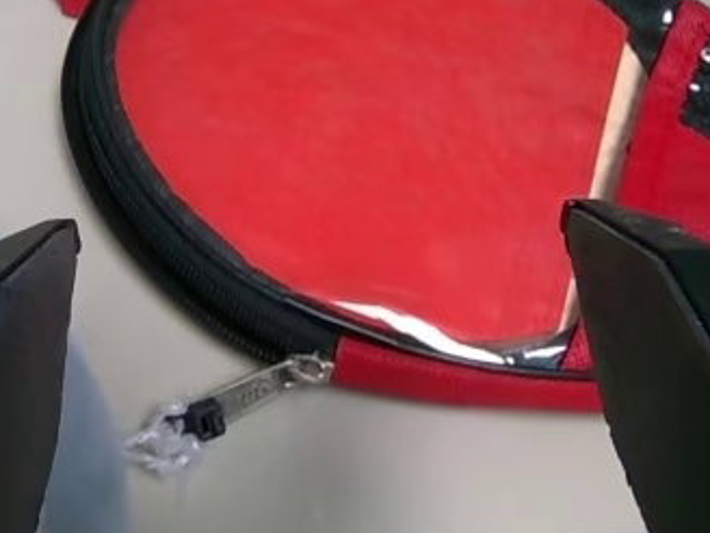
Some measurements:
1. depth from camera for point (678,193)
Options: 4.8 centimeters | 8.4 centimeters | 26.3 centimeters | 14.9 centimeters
26.3 centimeters
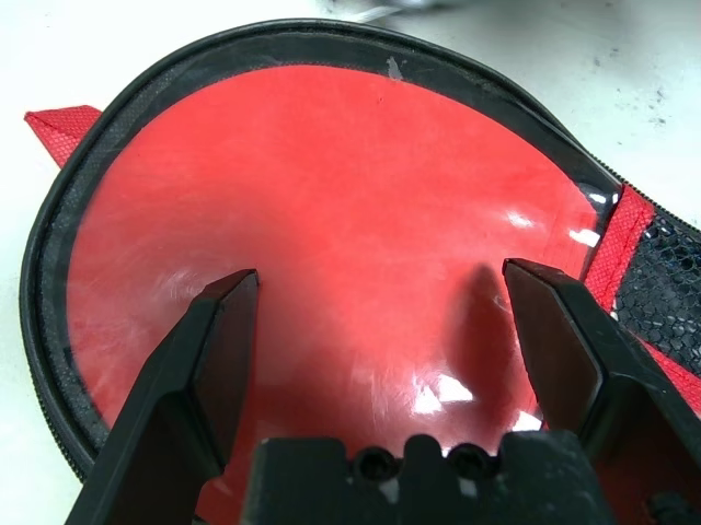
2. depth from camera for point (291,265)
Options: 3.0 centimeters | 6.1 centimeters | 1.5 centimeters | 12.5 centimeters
12.5 centimeters
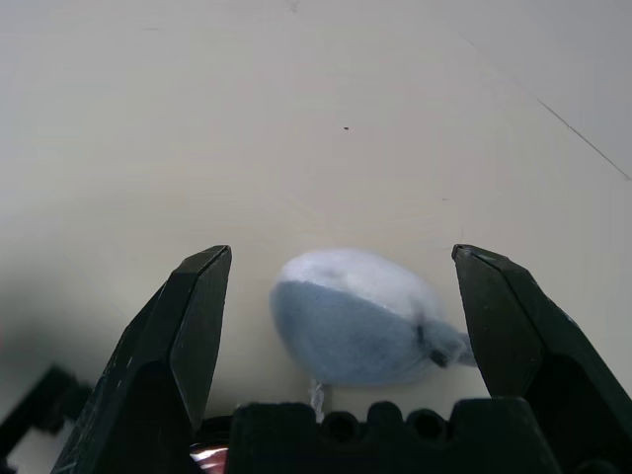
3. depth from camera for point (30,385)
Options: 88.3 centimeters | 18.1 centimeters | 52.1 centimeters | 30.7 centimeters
18.1 centimeters
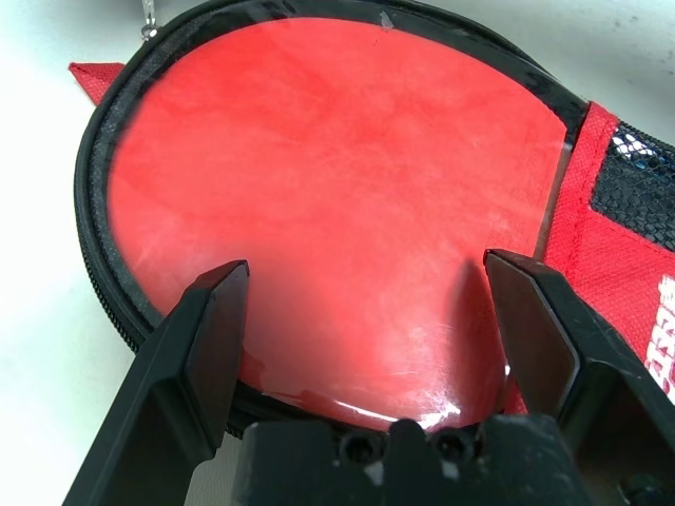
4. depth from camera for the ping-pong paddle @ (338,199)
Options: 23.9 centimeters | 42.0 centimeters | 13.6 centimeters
13.6 centimeters
